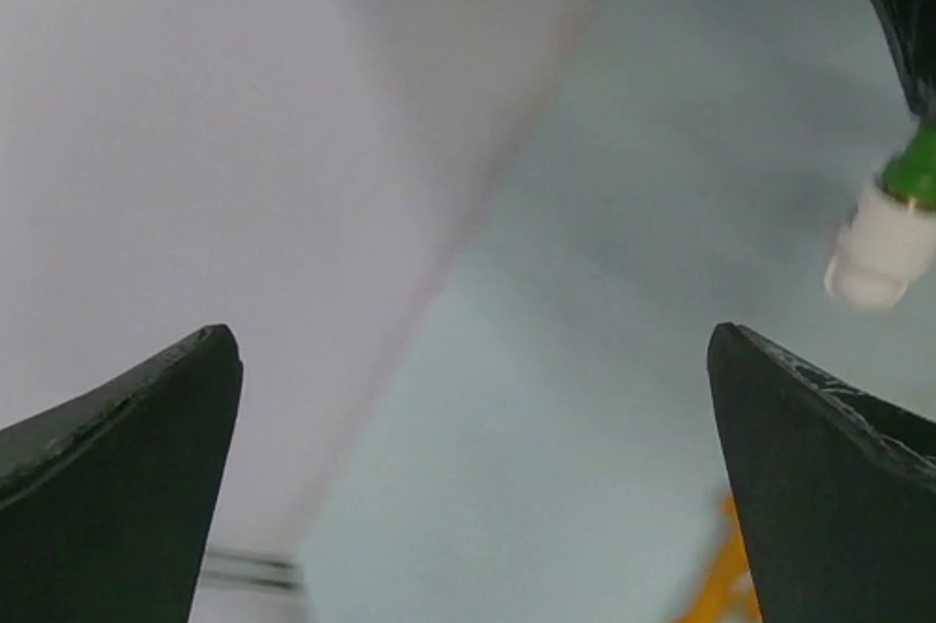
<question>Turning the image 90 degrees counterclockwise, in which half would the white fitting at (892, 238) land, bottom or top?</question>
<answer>Top.</answer>
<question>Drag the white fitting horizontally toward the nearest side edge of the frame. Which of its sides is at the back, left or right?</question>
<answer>Left.</answer>
